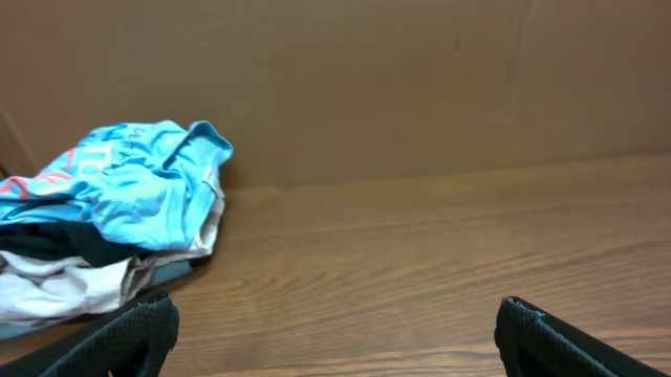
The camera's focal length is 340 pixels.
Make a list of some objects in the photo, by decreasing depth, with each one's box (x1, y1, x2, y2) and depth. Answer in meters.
1. light blue shirt: [0, 120, 233, 250]; 0.382 m
2. black cloth: [0, 221, 151, 267]; 0.358 m
3. white cloth: [0, 178, 224, 326]; 0.323 m

